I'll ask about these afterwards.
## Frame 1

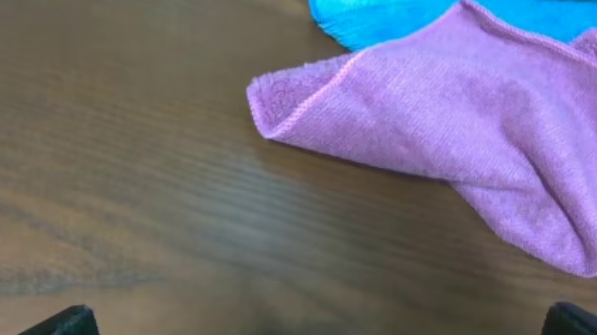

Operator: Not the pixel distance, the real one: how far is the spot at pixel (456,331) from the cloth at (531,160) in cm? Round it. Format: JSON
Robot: {"value_cm": 10}
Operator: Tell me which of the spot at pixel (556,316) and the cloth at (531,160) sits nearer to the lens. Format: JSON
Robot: {"value": "spot at pixel (556,316)"}
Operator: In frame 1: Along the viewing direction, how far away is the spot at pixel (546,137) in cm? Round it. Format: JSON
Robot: {"value_cm": 23}
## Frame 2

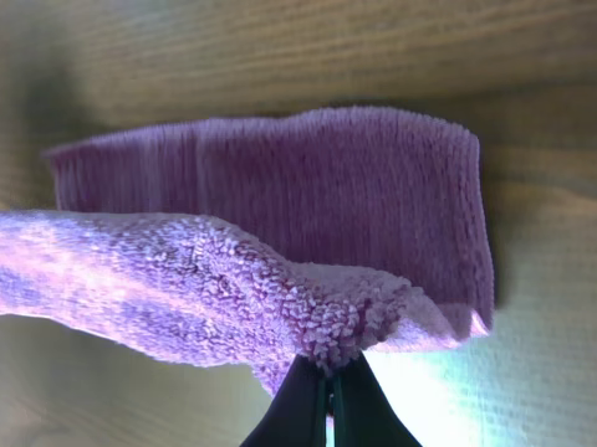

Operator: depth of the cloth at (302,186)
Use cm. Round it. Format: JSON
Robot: {"value_cm": 21}
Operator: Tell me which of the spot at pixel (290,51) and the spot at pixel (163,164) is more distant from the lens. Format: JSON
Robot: {"value": "spot at pixel (163,164)"}
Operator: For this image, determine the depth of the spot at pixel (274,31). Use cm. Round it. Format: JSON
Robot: {"value_cm": 22}
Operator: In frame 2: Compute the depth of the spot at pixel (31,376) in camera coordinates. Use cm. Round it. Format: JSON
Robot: {"value_cm": 38}
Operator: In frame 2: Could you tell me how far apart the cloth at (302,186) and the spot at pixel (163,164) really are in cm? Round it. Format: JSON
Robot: {"value_cm": 10}
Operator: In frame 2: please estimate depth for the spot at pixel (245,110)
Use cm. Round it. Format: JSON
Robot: {"value_cm": 23}
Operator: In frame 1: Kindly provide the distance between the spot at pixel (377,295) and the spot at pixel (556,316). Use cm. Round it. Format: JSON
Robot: {"value_cm": 12}
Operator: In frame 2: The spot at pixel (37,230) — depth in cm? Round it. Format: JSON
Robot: {"value_cm": 20}
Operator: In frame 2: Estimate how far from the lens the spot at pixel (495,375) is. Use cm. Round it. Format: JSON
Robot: {"value_cm": 17}
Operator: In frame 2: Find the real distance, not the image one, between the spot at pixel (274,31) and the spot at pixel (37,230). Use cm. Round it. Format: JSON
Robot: {"value_cm": 16}
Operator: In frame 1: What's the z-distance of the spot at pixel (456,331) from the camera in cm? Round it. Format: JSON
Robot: {"value_cm": 21}
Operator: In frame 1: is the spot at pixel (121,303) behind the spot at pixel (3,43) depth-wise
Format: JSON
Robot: {"value": false}
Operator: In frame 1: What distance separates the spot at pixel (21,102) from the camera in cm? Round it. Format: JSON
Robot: {"value_cm": 22}
